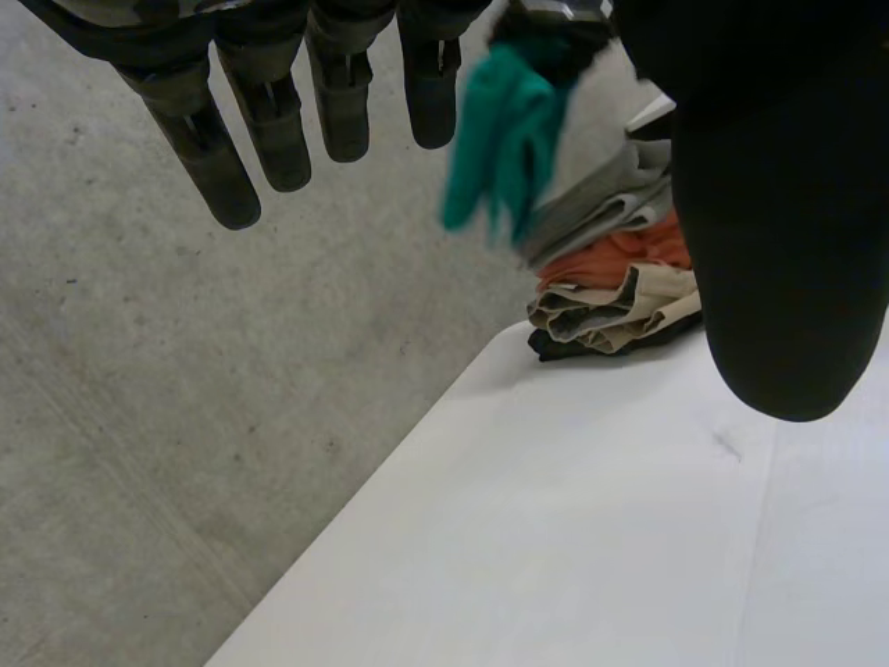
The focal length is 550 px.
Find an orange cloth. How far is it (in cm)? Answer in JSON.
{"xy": [597, 267], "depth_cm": 66.3}
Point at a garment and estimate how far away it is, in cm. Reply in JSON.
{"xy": [550, 350], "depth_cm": 75.5}
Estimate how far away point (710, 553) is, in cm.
36.5
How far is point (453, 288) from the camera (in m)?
1.012
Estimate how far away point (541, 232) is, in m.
0.681
